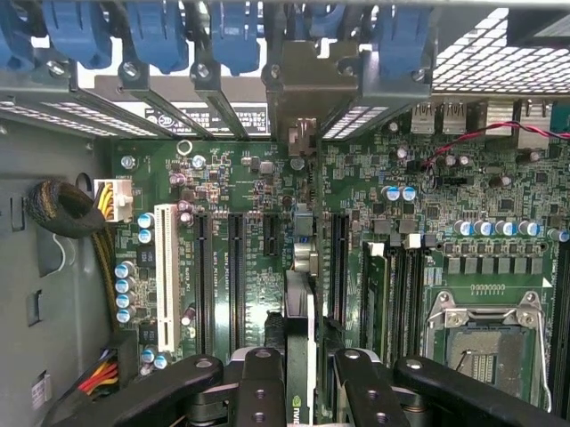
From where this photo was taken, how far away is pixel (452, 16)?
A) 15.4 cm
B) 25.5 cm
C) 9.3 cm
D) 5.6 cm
C)
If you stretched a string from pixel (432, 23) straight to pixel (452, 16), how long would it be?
0.5 cm.
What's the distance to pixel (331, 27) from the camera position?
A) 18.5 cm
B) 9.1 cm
B)
